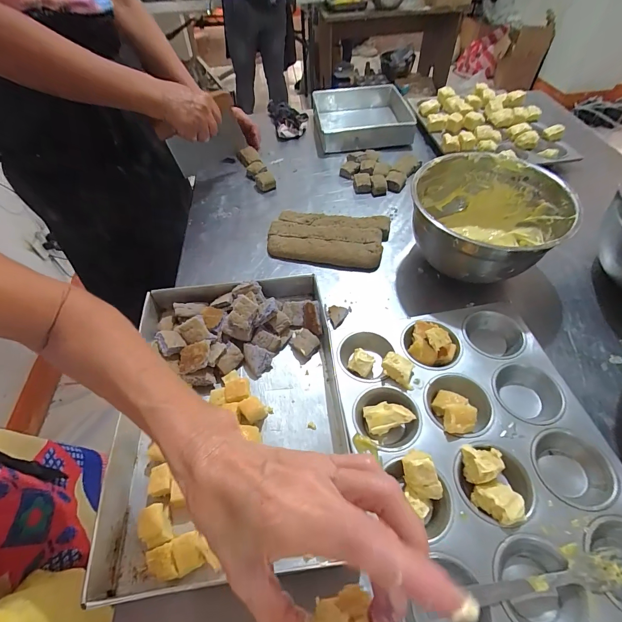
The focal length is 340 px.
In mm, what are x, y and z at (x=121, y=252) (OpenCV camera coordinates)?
(-423, -132, 752)

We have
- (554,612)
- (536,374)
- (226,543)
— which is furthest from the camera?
(536,374)

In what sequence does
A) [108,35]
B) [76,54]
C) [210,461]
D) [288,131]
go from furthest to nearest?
[288,131], [108,35], [76,54], [210,461]

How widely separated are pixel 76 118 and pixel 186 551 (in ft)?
2.140

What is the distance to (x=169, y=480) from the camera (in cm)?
33.6

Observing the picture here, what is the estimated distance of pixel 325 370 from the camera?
0.439m

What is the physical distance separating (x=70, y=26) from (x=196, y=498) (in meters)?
0.672

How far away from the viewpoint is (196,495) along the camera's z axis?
0.187m

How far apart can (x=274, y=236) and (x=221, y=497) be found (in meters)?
0.457

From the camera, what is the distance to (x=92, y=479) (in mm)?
543

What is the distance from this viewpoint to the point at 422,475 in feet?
1.045

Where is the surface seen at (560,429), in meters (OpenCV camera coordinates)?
(0.260, 0.123, 0.355)

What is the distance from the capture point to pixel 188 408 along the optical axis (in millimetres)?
225

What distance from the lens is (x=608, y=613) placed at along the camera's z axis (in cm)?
27.1

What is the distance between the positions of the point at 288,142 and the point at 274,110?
145 millimetres

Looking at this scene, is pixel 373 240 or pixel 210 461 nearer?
pixel 210 461

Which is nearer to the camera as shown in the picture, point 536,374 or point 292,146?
point 536,374

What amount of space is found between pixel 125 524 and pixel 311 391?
0.233 metres

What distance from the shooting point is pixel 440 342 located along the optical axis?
405 millimetres

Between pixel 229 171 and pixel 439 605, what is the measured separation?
0.764 metres

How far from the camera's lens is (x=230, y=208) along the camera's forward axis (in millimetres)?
651

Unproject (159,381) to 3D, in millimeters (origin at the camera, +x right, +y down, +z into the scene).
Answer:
(-108, 50, 241)

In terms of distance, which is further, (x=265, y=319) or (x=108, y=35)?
(x=108, y=35)
